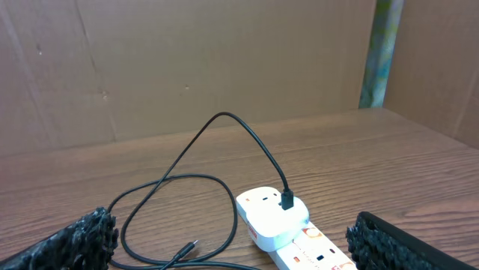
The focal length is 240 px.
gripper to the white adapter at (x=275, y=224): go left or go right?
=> right
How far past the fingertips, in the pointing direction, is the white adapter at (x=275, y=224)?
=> 13 cm
